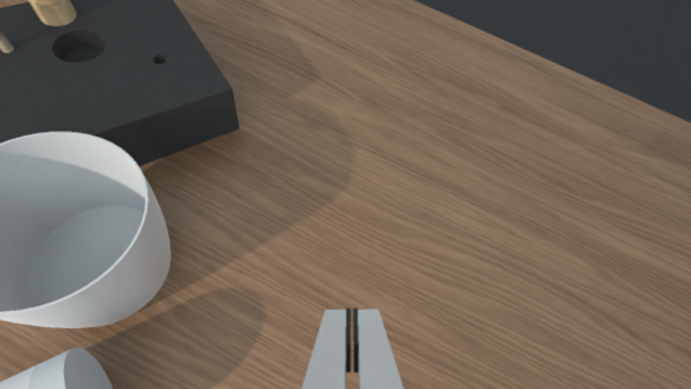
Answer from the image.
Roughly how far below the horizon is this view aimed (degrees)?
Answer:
58°.
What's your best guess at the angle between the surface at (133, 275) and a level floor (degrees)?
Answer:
87°.
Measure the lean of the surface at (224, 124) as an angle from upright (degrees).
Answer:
0°.
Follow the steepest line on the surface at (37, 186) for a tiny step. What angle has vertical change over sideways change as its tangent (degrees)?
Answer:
84°.
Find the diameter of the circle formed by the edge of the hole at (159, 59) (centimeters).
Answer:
1 cm.
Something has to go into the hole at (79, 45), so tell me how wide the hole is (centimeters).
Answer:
4 cm.
